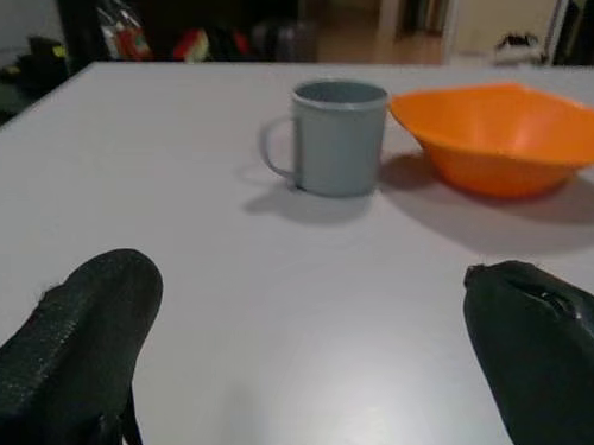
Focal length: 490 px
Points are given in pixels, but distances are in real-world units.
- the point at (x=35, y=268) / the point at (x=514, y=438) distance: 322 mm
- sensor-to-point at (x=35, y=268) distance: 320 mm
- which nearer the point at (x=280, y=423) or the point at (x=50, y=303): The point at (x=50, y=303)
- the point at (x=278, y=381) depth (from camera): 247 mm
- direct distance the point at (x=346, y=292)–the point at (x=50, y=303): 253 mm
